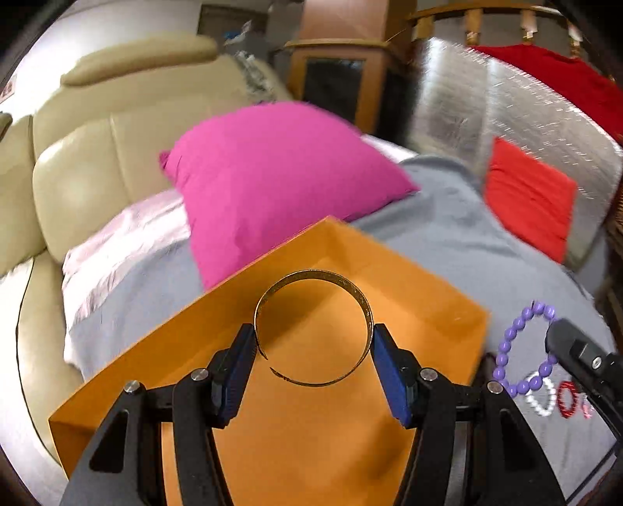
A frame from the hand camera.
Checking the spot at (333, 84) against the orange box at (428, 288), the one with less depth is the orange box at (428, 288).
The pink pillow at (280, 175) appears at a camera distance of 11.1 in.
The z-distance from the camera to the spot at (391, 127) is 33.0 in.
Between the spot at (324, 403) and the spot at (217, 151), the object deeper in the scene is the spot at (217, 151).
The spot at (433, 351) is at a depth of 8.2 in.
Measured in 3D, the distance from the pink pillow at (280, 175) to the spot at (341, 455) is 11.8 in.
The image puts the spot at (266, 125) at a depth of 13.3 in.
